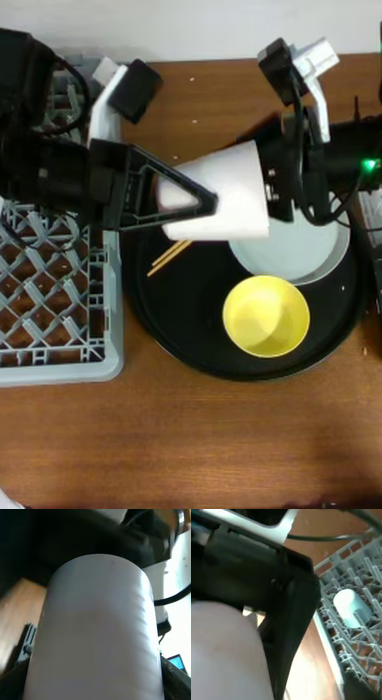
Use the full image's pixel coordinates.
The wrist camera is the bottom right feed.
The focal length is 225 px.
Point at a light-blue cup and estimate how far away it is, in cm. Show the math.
Pixel: (350, 607)
Edge pixels: (340, 616), (362, 600)
Size in the image = sqrt((362 - 340)^2 + (616 - 600)^2) = 27 px
Actual size ≈ 6.5 cm
Distance from the camera = focal length * actual size / size in the image = 225 * 6.5 / 27 = 54.2 cm
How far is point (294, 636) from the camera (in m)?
0.118
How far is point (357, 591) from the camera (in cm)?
66.8
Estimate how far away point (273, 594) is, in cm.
12.9
